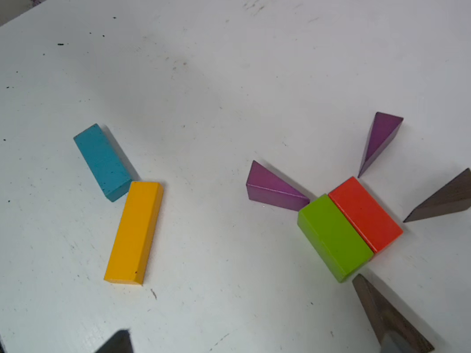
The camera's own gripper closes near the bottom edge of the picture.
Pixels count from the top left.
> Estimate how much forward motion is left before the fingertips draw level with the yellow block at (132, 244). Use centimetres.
15.2 cm.
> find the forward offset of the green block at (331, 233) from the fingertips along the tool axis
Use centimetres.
13.9 cm.
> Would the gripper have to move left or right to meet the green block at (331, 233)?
Right.
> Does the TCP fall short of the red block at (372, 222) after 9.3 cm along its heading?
Yes.
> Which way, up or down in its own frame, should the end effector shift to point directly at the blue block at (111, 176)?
Down.
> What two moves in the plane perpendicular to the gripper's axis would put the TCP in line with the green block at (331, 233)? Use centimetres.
Right by 6.5 cm, down by 5.8 cm.
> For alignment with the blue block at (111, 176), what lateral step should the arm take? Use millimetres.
Left by 144 mm.
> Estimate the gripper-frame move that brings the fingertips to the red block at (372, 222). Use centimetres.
Right by 9.9 cm, down by 5.2 cm, forward by 14.4 cm.
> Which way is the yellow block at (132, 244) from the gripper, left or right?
Left.
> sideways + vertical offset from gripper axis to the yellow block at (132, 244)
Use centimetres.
Left by 10.7 cm, down by 8.1 cm.
